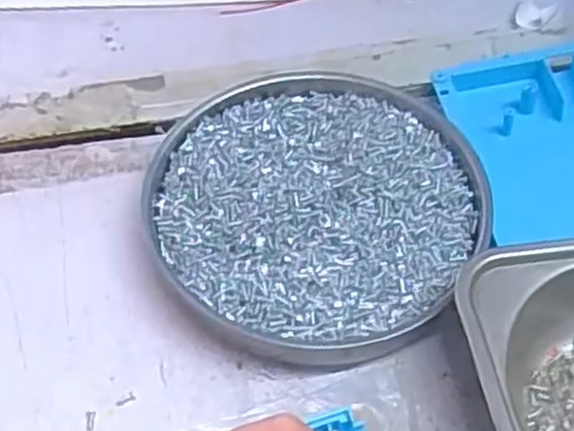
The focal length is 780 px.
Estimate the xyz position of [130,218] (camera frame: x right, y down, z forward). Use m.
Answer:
(-0.067, 0.001, 0.334)

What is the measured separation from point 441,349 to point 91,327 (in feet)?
0.44

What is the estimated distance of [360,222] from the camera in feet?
1.04

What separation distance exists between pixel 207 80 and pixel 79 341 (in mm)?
145

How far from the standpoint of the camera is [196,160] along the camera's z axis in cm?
33.1

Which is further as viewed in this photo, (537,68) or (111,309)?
(537,68)

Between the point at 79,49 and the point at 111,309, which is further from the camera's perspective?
the point at 79,49

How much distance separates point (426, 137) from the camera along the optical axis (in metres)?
0.34

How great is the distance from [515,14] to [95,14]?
22.2cm

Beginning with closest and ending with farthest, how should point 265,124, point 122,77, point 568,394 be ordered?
point 568,394
point 265,124
point 122,77

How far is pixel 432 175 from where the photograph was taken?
325 mm

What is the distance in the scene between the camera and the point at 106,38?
1.310 feet

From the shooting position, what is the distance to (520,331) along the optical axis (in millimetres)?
288

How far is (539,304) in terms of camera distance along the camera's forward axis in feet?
0.95

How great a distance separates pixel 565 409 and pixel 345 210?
0.12 m

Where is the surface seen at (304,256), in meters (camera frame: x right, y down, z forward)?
(0.007, 0.016, 0.310)

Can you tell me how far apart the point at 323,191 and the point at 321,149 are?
23 millimetres

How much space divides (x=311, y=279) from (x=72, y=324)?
0.09 meters

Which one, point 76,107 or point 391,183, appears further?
point 76,107

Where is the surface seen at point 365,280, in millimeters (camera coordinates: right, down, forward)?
(30, 25, 300)

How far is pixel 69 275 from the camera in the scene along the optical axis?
1.049 ft

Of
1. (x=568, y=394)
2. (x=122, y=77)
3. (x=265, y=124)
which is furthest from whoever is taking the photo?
(x=122, y=77)

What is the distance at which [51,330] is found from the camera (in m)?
0.30
